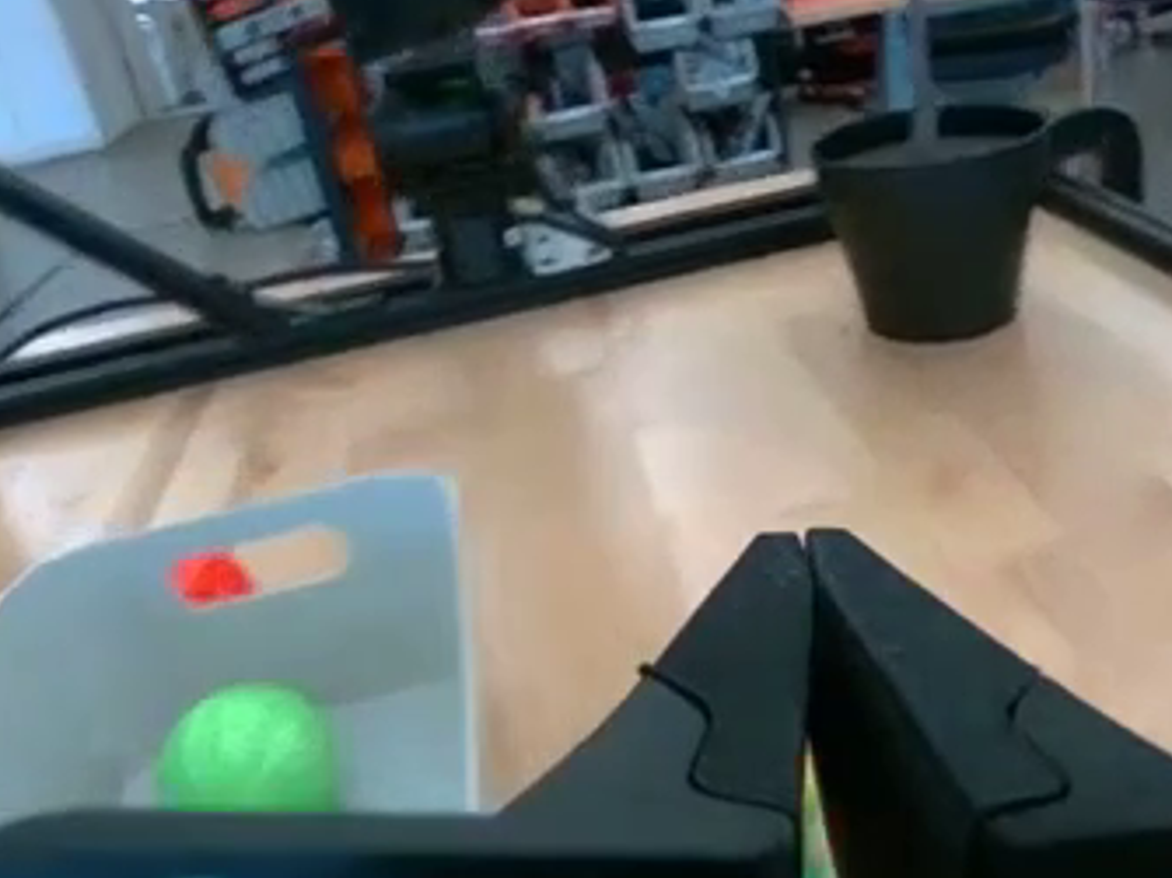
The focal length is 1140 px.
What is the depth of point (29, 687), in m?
0.328
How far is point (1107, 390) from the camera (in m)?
0.503
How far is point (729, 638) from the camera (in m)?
0.080
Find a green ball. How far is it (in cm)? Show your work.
Pixel: (250, 739)
Opposite edges: (166, 746), (334, 746)
Span in the image = 334 − 166 = 168 px
Real span ≈ 4.5 cm
Distance from the camera = focal length × real span / span in the image = 1140 × 4.5 / 168 = 30.5 cm
